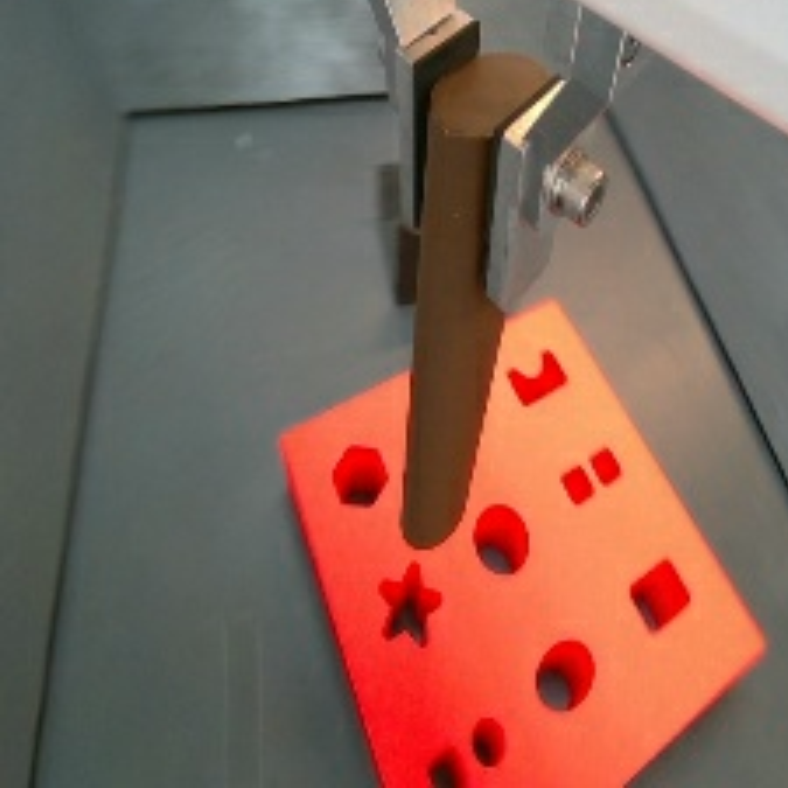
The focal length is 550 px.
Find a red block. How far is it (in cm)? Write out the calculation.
Location: (576, 618)
Edge pixels: (346, 662), (675, 498)
Apparent size = sqrt((675 - 346)^2 + (662 - 498)^2) = 368 px
Actual size: about 22.8 cm
Depth = focal length * actual size / apparent size = 550 * 22.8 / 368 = 34.1 cm
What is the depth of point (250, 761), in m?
0.32
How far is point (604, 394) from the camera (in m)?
0.41
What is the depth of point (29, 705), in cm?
31.3
